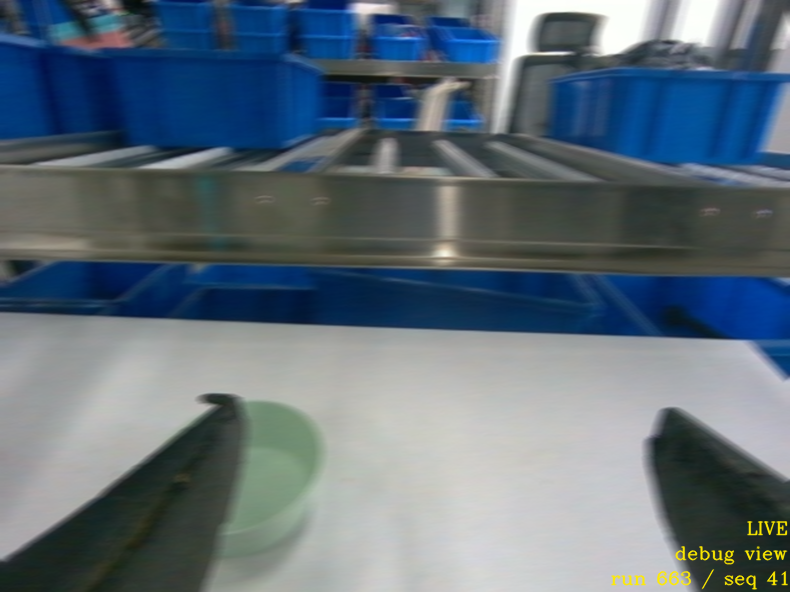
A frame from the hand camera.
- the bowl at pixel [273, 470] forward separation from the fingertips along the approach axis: 8.0 in.
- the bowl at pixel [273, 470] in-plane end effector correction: Left: 4.6 in / down: 9.8 in.
